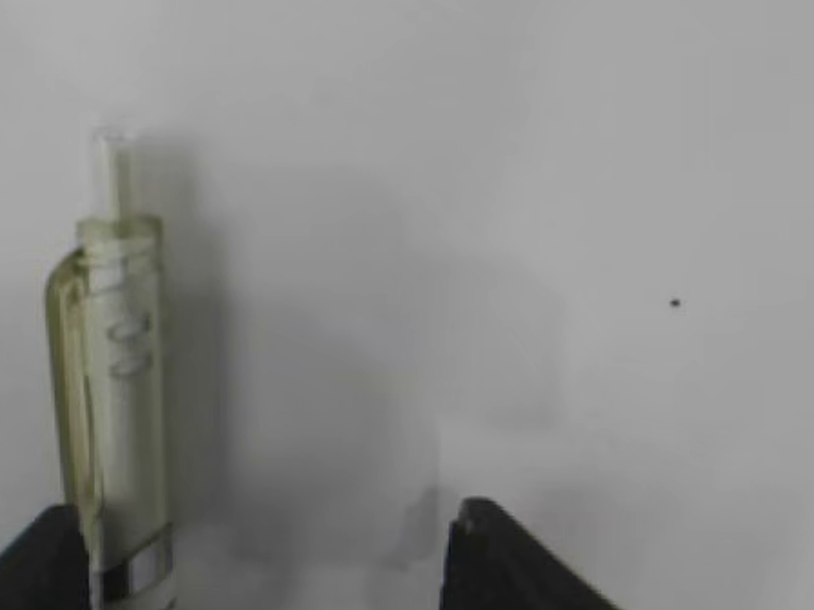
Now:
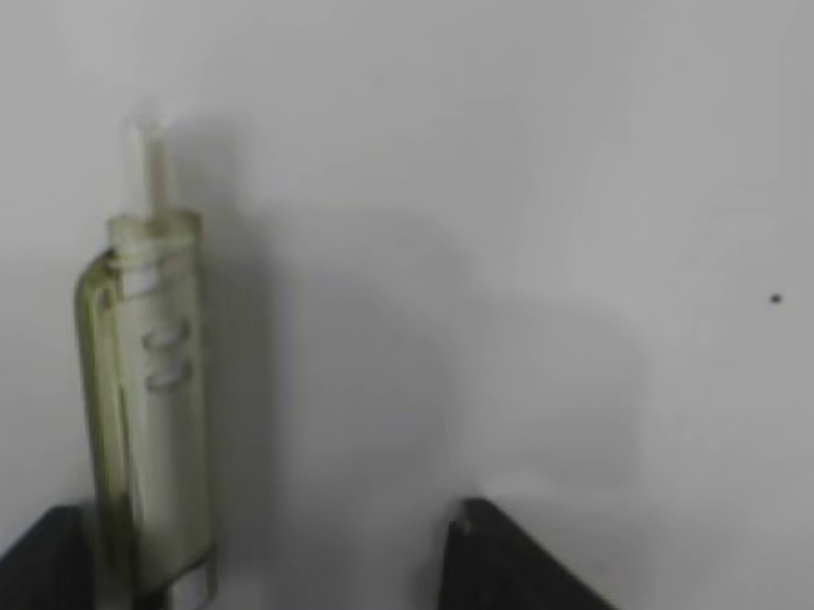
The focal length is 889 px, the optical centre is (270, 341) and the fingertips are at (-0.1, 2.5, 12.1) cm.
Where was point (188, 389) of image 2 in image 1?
[148, 377]
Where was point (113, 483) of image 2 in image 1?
[78, 464]
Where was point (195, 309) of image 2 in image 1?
[155, 304]
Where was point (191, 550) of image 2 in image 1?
[150, 527]
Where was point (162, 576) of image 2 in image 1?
[124, 550]
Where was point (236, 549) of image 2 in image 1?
[190, 513]
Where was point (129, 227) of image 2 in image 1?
[97, 229]
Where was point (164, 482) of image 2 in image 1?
[125, 461]
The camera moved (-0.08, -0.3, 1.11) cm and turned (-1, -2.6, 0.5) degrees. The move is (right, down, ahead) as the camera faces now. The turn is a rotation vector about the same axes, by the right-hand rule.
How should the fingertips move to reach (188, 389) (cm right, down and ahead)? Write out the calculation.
In image 1: (148, 377)
Lens distortion: small
Without the rotation = (148, 377) rotated by (1, 2.6, -0.5) degrees = (189, 362)
Shift in y = 362 − 389 = -27 px
Pixels from centre = 362 − 341 = 21 px
Depth = (focal length × move down − pixels from centre × move ahead) ÷ shift = (889 × (-0.3) − 21 × 1.11) ÷ (-27) = (-266.7 − 23.31) ÷ (-27) = -290.01 ÷ (-27) = 10.7 cm
Right of the camera = (x − centre x) × depth ÷ focal length = (188 − 270) × 10.7 ÷ 889 = -1.0 cm
Down from the camera = (y − centre y) × depth ÷ focal length = (389 − 341) × 10.7 ÷ 889 = 0.6 cm
From the fingertips = (right, down, depth) − fingertips = (-1.0, 0.6, 10.7) − (-0.1, 2.5, 12.1) = (-0.9, -1.9, -1.4) cm
Would closing now pinch that exact spot? no
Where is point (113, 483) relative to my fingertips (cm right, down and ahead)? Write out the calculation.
In image 1: (78, 464)
Lens distortion: small
Without the rotation = (78, 464) rotated by (1, 2.6, -0.5) degrees = (121, 449)
Shift in y = 449 − 483 = -34 px
Pixels from centre = 449 − 341 = 108 px
Depth = (focal length × move down − pixels from centre × move ahead) ÷ shift = (889 × (-0.3) − 108 × 1.11) ÷ (-34) = (-266.7 − 119.88) ÷ (-34) = -386.58 ÷ (-34) = 11.4 cm
Right of the camera = (x − centre x) × depth ÷ focal length = (113 − 270) × 11.4 ÷ 889 = -2.0 cm
Down from the camera = (y − centre y) × depth ÷ focal length = (483 − 341) × 11.4 ÷ 889 = 1.8 cm
From the fingertips = (right, down, depth) − fingertips = (-2.0, 1.8, 11.4) − (-0.1, 2.5, 12.1) = (-1.9, -0.7, -0.7) cm
Would closing now pinch that exact spot? yes
